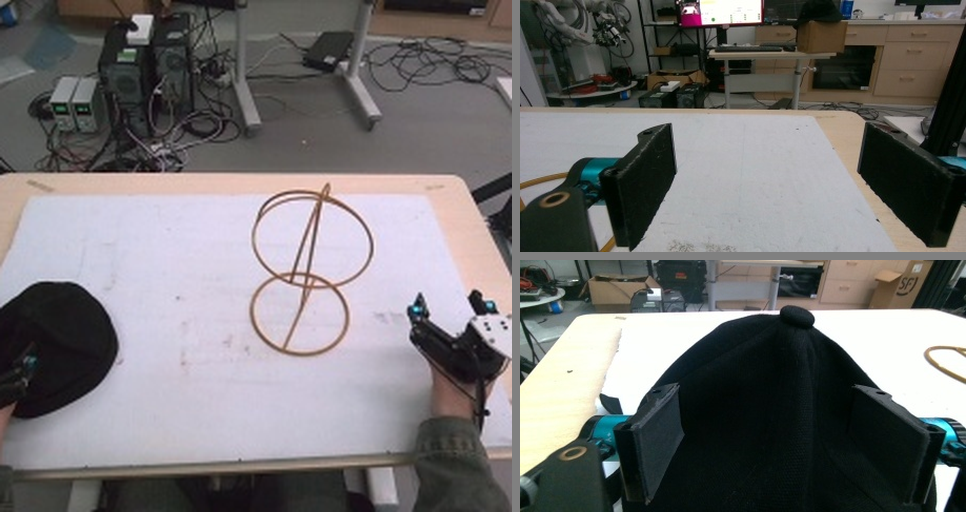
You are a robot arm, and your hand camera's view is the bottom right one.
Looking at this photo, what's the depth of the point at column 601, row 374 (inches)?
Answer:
11.0 in.
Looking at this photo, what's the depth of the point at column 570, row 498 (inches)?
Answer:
1.8 in.
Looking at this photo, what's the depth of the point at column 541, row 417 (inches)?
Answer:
8.3 in.
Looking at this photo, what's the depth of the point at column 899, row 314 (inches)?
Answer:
22.1 in.
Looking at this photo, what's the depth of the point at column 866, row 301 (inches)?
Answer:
120.9 in.
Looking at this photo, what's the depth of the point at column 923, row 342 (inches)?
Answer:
16.0 in.
